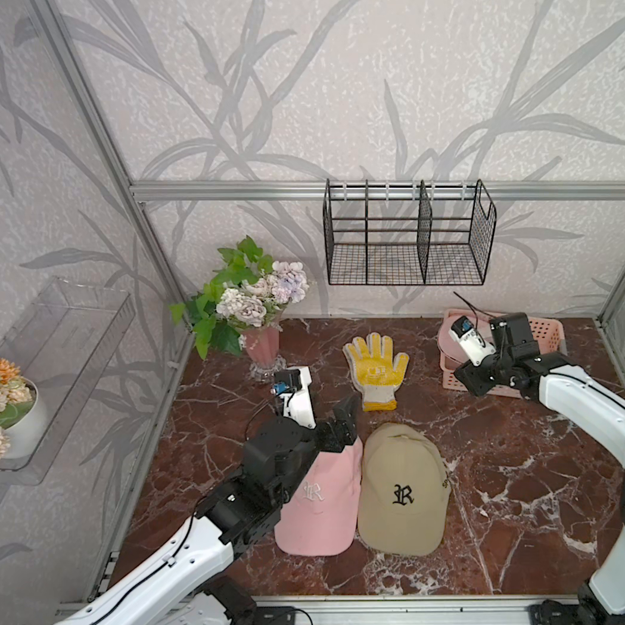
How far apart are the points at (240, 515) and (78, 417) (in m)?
0.32
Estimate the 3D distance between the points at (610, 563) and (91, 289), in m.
1.03
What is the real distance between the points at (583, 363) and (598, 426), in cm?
63.7
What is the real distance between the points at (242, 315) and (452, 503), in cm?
56.3
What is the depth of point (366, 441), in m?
0.94
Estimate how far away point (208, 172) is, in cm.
94.8
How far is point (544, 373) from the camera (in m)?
0.65
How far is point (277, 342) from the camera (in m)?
1.04
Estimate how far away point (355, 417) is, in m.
0.69
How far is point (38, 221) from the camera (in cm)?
73.3
